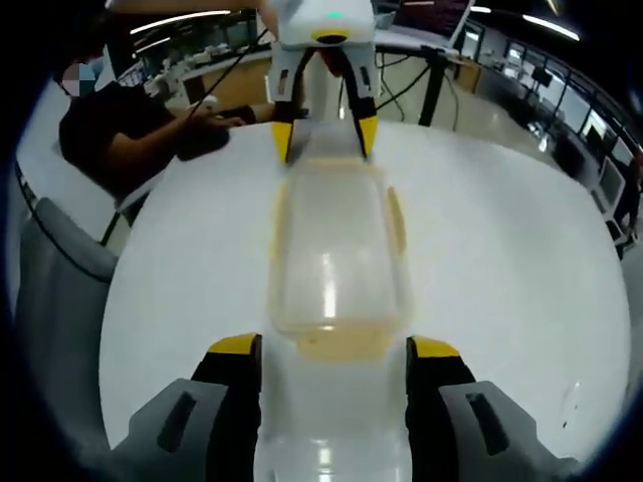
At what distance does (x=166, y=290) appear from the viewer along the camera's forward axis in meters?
0.16

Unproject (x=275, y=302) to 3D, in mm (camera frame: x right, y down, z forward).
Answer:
(-42, 46, 158)

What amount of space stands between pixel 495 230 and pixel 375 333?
184mm

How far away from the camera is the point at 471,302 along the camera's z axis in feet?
0.50

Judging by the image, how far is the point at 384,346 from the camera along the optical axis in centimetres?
14.0

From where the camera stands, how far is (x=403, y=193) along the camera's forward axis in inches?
8.49

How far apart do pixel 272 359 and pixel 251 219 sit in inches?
5.19

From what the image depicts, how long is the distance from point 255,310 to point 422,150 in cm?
28.5

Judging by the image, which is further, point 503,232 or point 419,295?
point 503,232

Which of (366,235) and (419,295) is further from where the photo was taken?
(366,235)

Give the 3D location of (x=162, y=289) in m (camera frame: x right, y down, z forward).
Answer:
(-0.167, 0.045, 0.160)

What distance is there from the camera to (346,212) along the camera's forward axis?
0.663 feet

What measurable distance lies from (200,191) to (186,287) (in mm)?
127

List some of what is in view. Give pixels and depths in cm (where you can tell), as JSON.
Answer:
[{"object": "grey chair", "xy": [60, 271]}, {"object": "container", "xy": [337, 251], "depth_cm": 18.0}]

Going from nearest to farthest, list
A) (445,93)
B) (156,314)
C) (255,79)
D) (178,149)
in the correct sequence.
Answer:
(156,314)
(178,149)
(255,79)
(445,93)

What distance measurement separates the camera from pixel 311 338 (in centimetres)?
14.4

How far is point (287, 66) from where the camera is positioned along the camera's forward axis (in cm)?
14.0

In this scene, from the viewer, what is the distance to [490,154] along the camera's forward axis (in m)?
0.28
